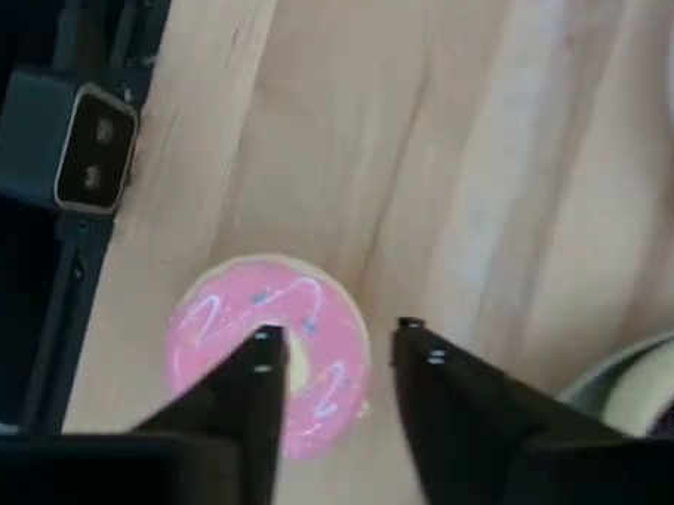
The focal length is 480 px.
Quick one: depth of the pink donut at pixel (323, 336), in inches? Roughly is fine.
7 in.

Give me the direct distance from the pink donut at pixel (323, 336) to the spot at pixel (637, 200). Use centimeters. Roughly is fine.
14 cm.

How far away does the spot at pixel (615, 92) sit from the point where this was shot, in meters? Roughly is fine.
0.21 m.

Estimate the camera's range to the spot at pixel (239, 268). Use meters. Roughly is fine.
0.18 m.

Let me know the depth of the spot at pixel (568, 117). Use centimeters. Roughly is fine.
21 cm.

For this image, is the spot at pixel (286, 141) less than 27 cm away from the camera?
Yes.

